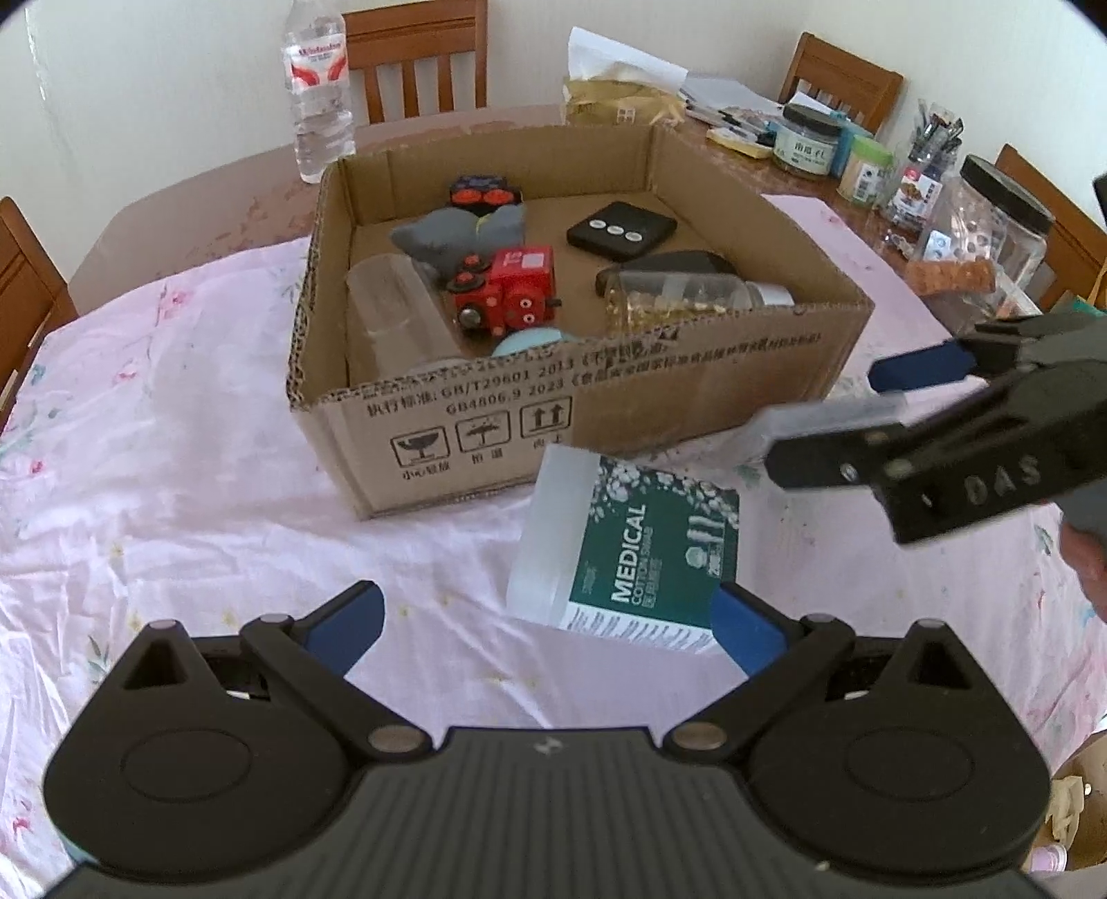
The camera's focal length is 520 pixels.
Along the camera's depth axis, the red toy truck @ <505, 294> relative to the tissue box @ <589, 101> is closer.
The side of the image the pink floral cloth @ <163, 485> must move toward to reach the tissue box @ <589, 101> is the right.
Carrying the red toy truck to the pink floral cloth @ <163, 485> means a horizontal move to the left in the frame.
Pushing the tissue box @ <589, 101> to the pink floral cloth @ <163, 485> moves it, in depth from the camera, closer
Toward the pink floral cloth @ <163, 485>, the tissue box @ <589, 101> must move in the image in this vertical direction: down.
